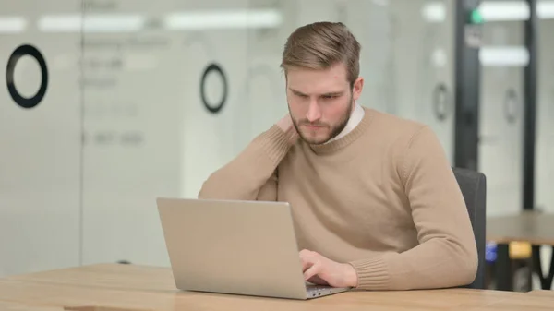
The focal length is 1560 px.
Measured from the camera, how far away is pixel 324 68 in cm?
377

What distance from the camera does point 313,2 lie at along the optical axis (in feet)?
25.4

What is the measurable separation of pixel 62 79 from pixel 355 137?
1636 mm

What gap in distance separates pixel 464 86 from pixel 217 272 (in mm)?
7708

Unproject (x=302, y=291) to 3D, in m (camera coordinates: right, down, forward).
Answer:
(0.05, 0.28, 3.27)

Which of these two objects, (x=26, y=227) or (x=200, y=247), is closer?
(x=200, y=247)

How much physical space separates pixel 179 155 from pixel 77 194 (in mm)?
764

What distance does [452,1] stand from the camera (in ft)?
35.2

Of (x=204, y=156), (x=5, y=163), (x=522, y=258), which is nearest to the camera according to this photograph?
(x=5, y=163)

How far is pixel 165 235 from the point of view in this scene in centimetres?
343

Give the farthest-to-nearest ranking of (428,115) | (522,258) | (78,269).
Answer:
(428,115), (522,258), (78,269)

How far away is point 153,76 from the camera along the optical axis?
596cm

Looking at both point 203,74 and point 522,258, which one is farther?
point 522,258

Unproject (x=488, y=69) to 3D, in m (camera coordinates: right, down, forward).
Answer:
(1.56, -0.63, 11.49)

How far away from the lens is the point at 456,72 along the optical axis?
10842 millimetres

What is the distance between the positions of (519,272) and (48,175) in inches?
120

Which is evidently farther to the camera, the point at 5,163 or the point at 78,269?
the point at 5,163

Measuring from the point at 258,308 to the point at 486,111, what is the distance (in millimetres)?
8487

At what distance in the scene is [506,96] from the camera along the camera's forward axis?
1201 cm

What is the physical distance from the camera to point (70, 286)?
3.61m

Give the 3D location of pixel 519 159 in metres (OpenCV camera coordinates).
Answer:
(1.93, 0.03, 12.45)

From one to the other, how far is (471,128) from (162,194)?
534 centimetres

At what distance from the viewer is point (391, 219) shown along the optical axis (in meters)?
3.95
